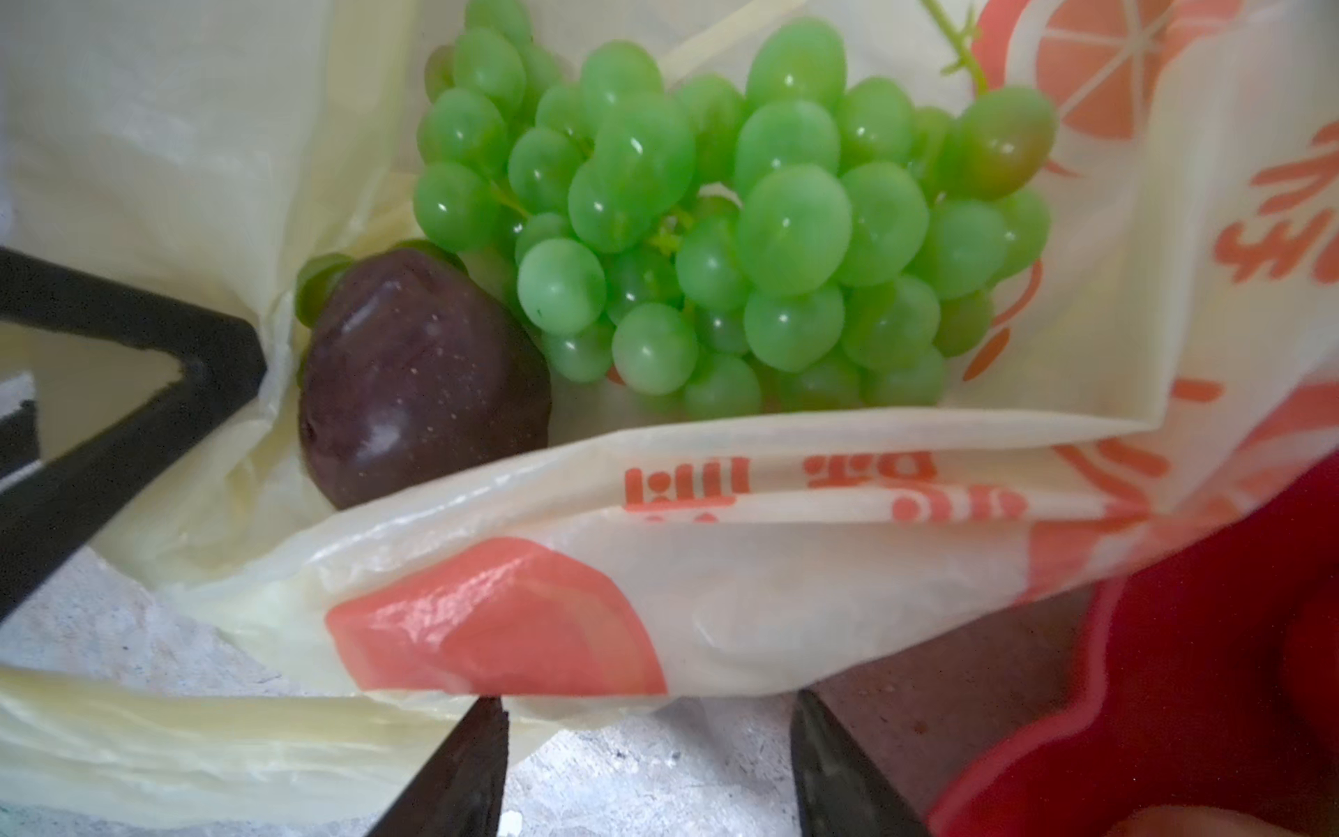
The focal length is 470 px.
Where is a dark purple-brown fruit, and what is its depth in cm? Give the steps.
Location: (425, 379)
Opposite edges: (301, 400), (525, 331)
Apparent size = √((525 - 301)² + (400 - 331)²) = 234 px
True size ≈ 4.8 cm
Distance from the camera = focal length × true size / apparent size = 470 × 4.8 / 234 = 9.6 cm
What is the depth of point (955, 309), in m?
0.101
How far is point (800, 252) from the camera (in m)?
0.073
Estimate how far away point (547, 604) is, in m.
0.078
